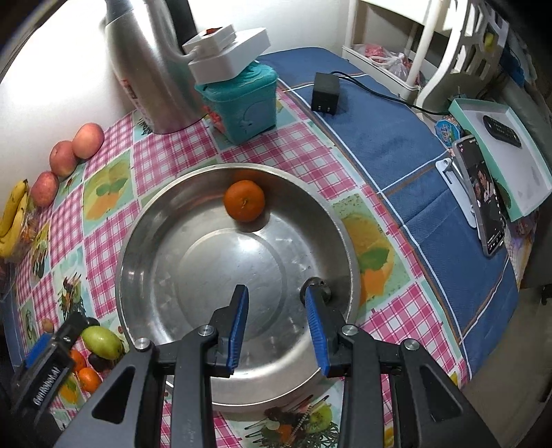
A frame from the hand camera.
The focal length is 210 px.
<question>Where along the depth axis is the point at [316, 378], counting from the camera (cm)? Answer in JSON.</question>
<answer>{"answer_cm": 13.9}</answer>
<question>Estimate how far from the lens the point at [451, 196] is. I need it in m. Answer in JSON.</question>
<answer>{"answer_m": 0.219}</answer>
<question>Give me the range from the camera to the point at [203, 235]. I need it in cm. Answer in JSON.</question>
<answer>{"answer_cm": 21.6}</answer>
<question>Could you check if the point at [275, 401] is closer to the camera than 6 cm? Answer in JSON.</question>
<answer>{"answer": false}</answer>
